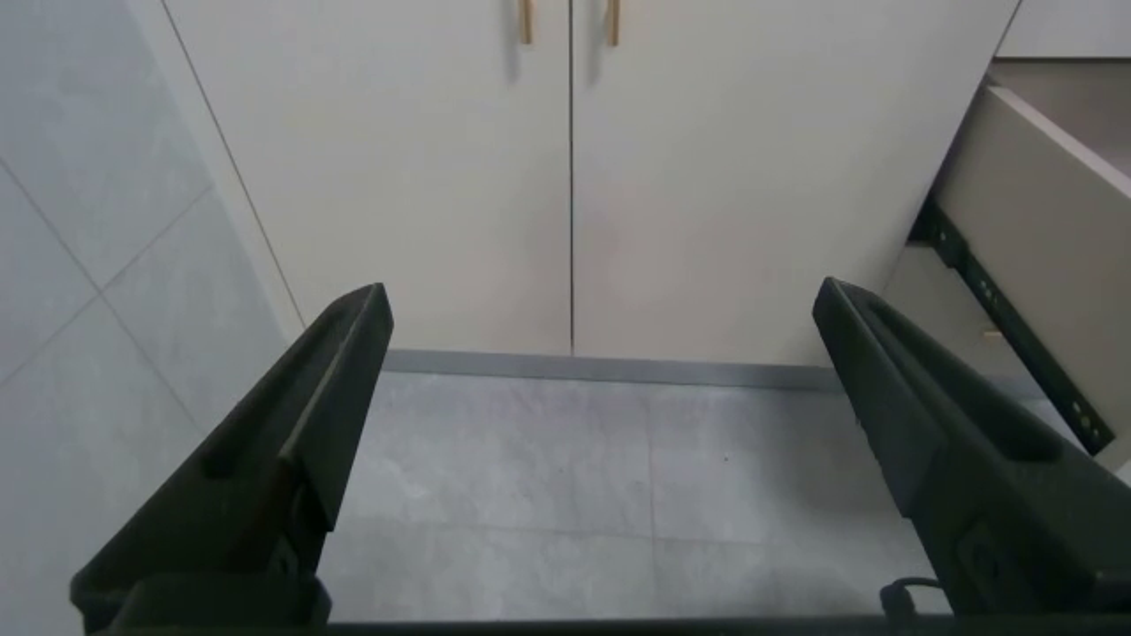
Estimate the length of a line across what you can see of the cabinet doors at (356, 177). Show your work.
Real size ~ 41.1 cm
Endpoints: (241, 177), (569, 177)
Apparent size = 569 - 241 = 328 px
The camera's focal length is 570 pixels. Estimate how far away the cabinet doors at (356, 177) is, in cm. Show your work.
Distance from the camera = focal length * real size / apparent size = 570 * 41.1 / 328 = 71.4 cm
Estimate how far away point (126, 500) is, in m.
0.596
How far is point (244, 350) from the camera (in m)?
0.791
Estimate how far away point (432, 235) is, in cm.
74.6
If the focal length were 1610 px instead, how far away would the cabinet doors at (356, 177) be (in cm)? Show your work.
Distance from the camera = focal length * real size / apparent size = 1610 * 41.1 / 328 = 201.7 cm
